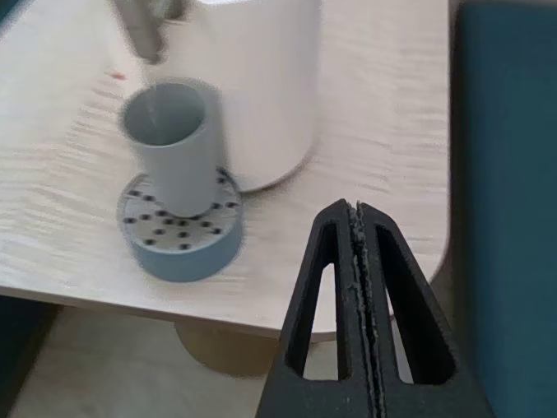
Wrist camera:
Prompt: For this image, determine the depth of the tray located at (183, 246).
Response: 50.6 cm

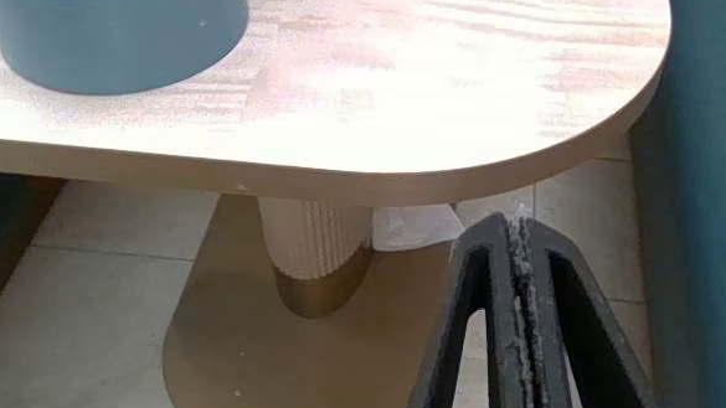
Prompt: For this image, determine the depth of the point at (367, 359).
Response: 116.1 cm

